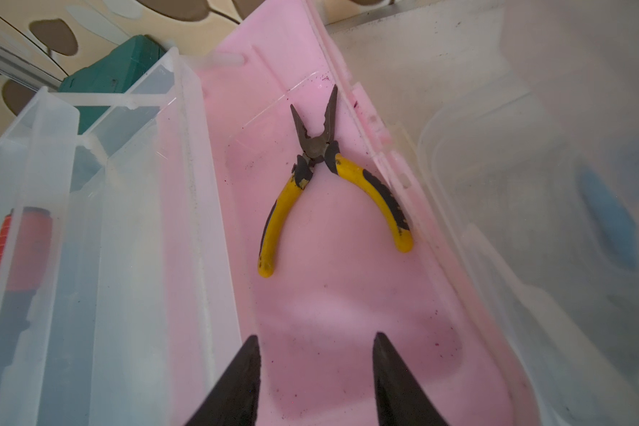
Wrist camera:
1. Is the gap you get pliers at pixel <321, 148> less than 80 mm from where the fingers end?
No
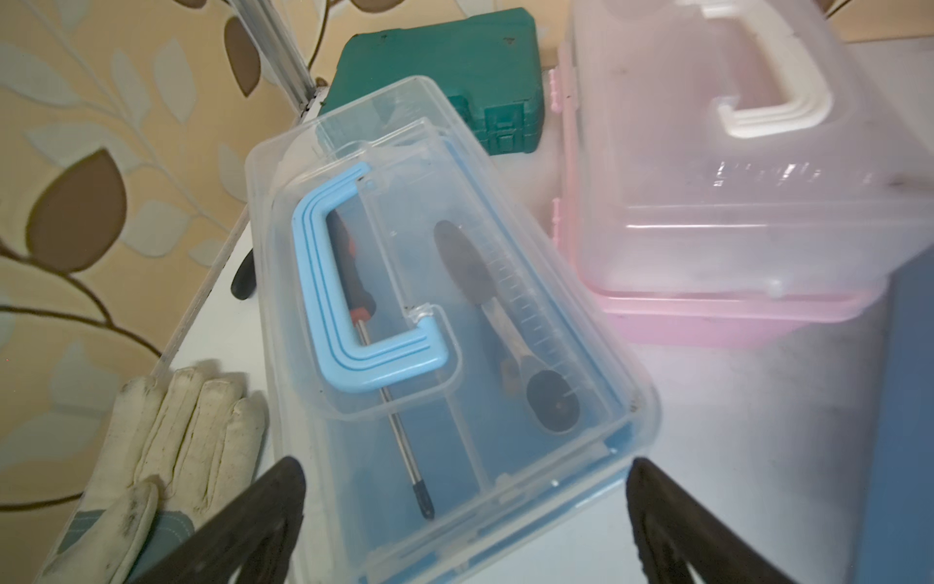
2. Is the blue handle at pixel <358, 368> less than 37 mm from where the fingers end?
No
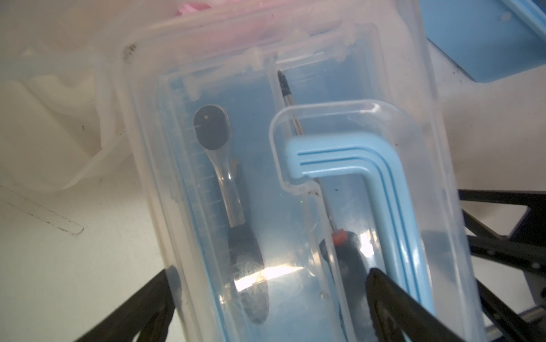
3. Is the blue handle at pixel <393, 207> less than 110 mm from where the fingers end?
Yes
